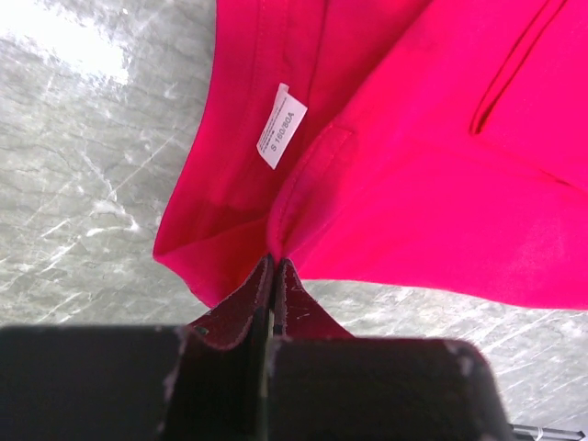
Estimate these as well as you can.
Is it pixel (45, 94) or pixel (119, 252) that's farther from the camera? pixel (119, 252)
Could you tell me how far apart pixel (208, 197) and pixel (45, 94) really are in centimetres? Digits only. 7.4
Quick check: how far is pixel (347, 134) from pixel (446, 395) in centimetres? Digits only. 14.4
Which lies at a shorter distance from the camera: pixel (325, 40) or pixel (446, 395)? pixel (446, 395)
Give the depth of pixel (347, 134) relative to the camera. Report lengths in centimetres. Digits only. 16.3
